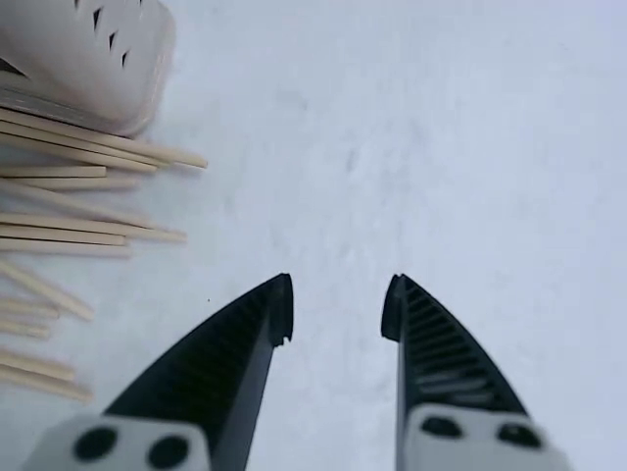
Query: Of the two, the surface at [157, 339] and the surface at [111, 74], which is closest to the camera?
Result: the surface at [111, 74]
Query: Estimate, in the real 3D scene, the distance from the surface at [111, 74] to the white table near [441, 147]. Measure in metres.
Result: ~0.166m
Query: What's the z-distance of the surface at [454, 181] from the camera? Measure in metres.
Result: ~0.245m
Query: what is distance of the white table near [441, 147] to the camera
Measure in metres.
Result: ~0.244m
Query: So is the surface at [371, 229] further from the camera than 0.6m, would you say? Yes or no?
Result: no
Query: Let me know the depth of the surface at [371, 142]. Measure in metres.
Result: ~0.240m
